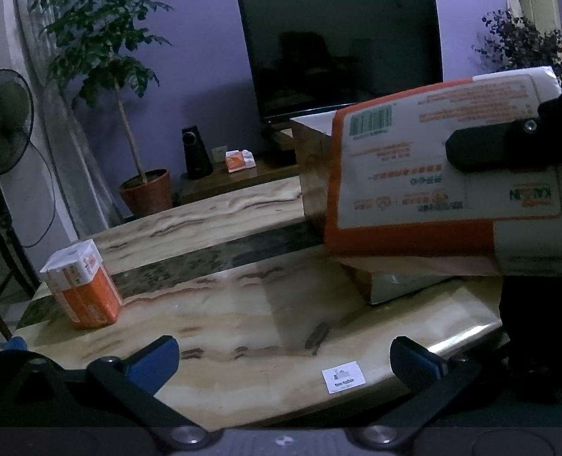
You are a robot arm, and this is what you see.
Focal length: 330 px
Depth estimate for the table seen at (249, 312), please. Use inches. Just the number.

17.8

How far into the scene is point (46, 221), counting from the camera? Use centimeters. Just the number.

116.6

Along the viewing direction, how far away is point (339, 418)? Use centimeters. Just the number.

31.5

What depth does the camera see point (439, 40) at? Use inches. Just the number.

57.2

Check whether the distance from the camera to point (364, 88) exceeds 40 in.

yes

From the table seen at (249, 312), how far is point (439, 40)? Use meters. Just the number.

1.818

